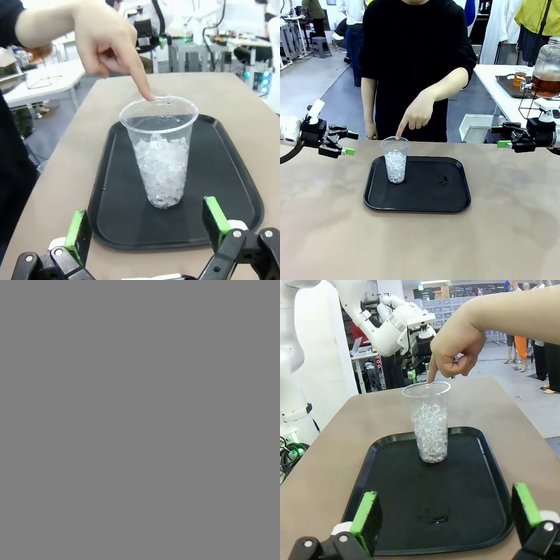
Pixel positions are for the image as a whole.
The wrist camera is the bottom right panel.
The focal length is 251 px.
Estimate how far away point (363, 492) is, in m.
0.425
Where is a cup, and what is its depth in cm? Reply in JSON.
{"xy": [431, 421], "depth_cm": 43.9}
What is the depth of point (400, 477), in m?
0.446
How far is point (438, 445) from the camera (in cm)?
46.1
